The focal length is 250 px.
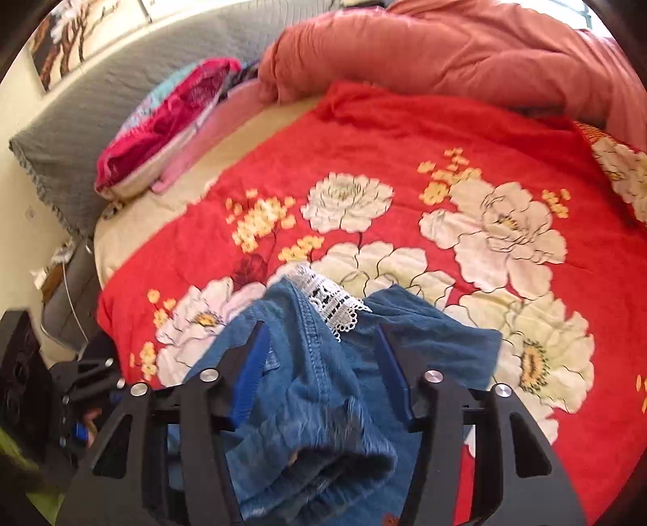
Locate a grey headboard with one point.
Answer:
[81, 113]

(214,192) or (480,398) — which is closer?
(480,398)

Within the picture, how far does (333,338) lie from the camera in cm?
15.4

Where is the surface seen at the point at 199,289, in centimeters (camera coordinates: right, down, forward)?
(-14.1, 2.6, 26.4)

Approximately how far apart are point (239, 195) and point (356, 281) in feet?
0.797

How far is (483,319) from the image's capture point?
16.4 cm

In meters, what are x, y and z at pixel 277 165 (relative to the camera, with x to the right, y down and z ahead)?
(-0.072, -0.166, 0.379)

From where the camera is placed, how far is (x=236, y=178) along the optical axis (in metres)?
0.387

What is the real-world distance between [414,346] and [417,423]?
97mm

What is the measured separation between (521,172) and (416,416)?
34.0 centimetres

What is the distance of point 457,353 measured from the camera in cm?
13.4

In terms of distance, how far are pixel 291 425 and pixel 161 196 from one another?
0.627 meters

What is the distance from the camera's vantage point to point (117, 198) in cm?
53.2

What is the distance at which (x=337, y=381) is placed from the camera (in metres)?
0.138

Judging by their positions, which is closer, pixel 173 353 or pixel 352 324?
pixel 352 324

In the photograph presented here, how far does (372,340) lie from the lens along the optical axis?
0.164 meters

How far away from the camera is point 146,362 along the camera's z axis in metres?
0.214

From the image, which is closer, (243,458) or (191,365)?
(243,458)
